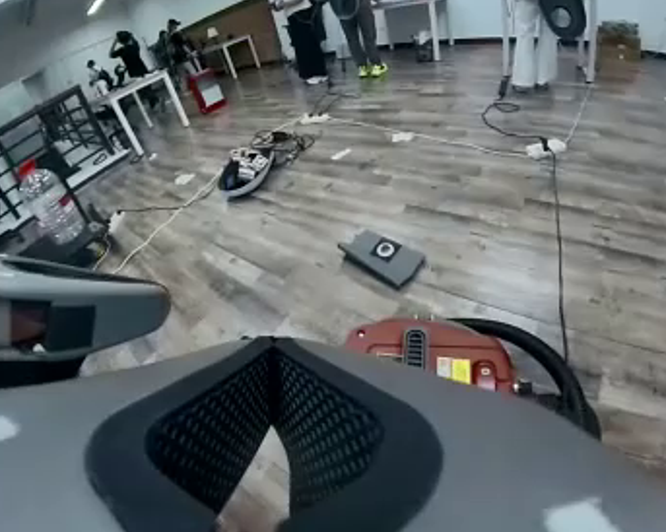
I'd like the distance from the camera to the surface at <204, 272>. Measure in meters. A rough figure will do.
1.24 m.
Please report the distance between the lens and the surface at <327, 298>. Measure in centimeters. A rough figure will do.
106 cm.
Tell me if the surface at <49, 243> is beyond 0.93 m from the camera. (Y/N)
Y.
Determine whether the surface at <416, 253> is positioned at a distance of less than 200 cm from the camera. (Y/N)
Y.
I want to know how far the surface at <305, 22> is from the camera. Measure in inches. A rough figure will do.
103 in.
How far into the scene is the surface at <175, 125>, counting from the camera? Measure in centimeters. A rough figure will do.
310 cm.
